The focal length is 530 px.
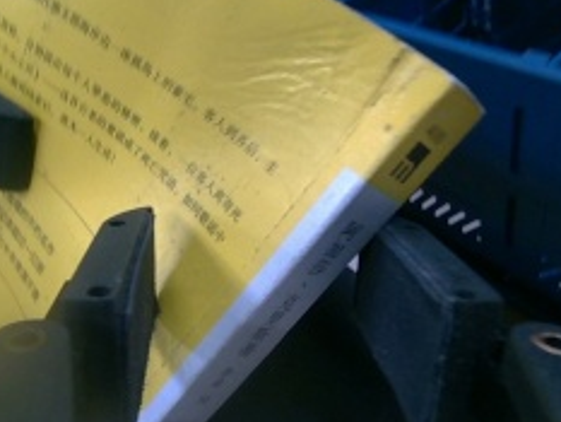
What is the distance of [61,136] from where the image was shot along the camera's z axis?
123mm

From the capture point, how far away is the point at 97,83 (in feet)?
0.38

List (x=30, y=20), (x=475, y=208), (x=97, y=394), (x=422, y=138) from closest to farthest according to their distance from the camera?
1. (x=97, y=394)
2. (x=422, y=138)
3. (x=30, y=20)
4. (x=475, y=208)

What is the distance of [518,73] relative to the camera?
14.1 centimetres

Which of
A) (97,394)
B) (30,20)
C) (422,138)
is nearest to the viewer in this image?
(97,394)

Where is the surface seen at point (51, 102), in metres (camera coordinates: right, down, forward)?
(-0.056, -0.027, 0.123)

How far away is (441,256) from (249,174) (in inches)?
1.59

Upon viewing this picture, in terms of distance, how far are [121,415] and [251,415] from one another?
134 mm

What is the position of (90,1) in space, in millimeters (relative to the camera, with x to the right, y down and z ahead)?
(-43, -47, 114)

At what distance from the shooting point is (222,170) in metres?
0.11

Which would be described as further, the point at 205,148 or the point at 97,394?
the point at 205,148

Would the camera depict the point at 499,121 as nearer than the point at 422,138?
No

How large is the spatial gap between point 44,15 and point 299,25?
0.06 m

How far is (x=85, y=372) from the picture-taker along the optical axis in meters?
0.07

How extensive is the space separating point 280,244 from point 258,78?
0.109ft

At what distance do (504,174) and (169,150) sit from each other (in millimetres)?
109

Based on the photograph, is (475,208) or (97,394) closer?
(97,394)

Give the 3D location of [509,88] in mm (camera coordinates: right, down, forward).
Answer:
(59, -32, 147)

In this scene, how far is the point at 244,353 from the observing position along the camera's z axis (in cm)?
10.8

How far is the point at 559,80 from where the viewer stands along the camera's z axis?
13.4 centimetres

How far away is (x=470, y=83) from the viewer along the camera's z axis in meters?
0.15

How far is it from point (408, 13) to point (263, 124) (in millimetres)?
149

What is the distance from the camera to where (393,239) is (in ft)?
0.29
